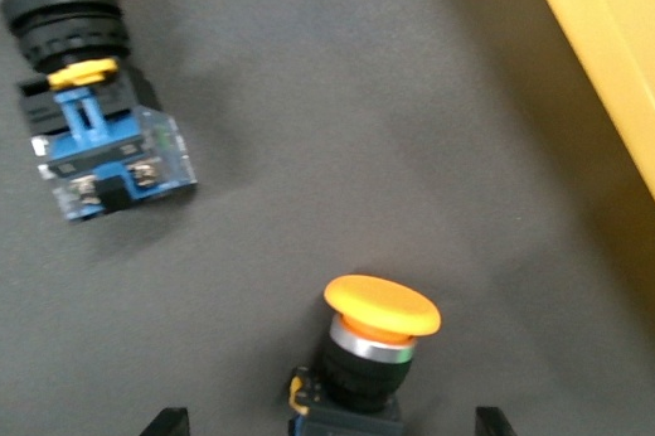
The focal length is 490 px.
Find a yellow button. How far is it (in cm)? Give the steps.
Location: (381, 310)
Edges: (325, 296), (440, 325)
Size in the image = sqrt((440 - 325)^2 + (325 - 296)^2) = 119 px
Actual size: about 3.7 cm
Distance = focal length * actual size / size in the image = 490 * 3.7 / 119 = 15.2 cm
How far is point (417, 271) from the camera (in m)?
0.18
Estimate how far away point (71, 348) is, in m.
0.17
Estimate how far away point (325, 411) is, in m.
0.16
